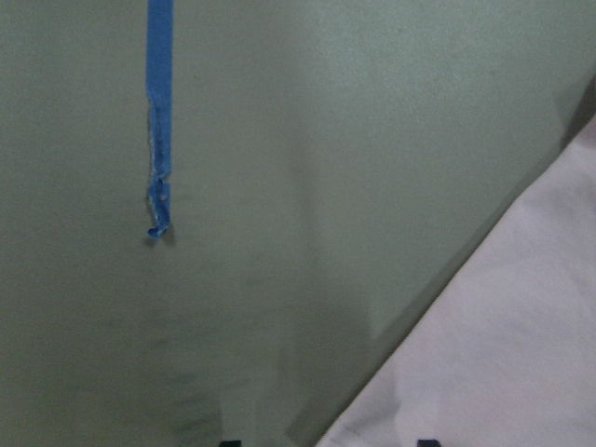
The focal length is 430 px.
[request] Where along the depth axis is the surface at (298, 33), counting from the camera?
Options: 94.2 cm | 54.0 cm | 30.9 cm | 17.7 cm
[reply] 17.7 cm
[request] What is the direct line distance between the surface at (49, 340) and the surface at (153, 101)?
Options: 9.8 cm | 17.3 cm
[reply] 9.8 cm
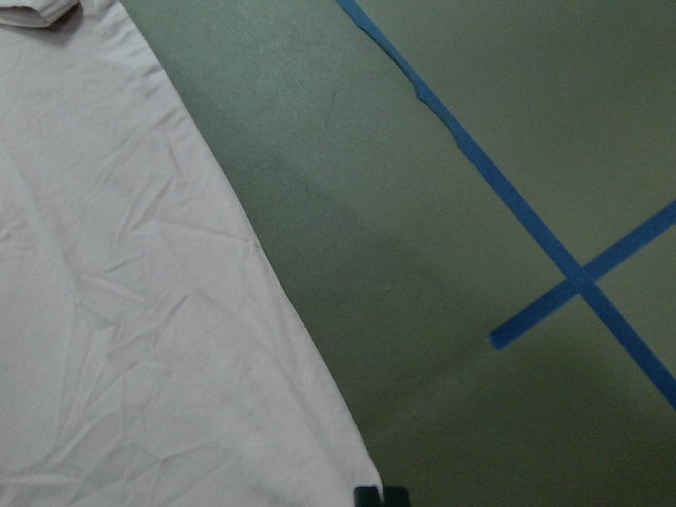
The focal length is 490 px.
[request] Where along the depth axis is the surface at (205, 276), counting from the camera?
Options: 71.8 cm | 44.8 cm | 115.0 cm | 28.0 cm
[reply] 28.0 cm
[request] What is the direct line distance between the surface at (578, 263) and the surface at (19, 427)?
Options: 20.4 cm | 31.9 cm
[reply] 31.9 cm
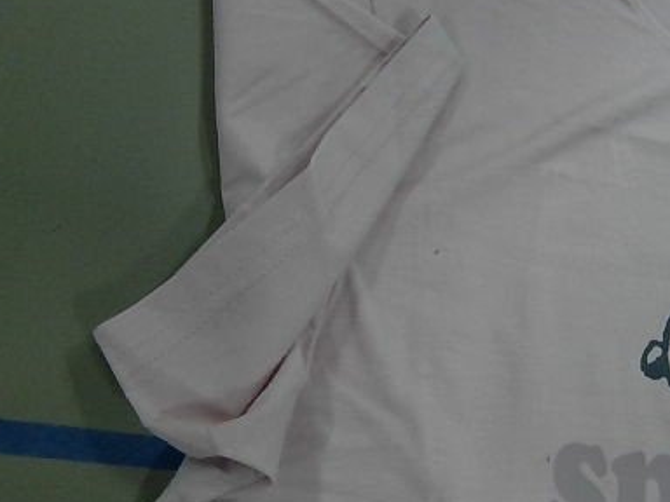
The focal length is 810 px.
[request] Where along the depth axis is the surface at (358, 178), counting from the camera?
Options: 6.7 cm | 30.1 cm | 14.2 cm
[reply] 30.1 cm
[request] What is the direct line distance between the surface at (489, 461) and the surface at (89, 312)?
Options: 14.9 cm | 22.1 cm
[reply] 14.9 cm
